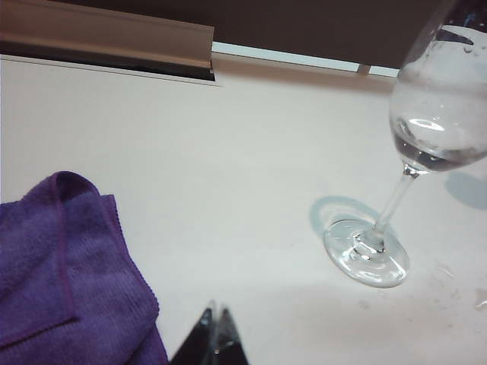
How far should you strafe to line up with the purple cloth located at (68, 274)?
0.103 metres left

how far forward along the approach axis is the purple cloth located at (68, 274) relative to the finger tips
0.093 metres

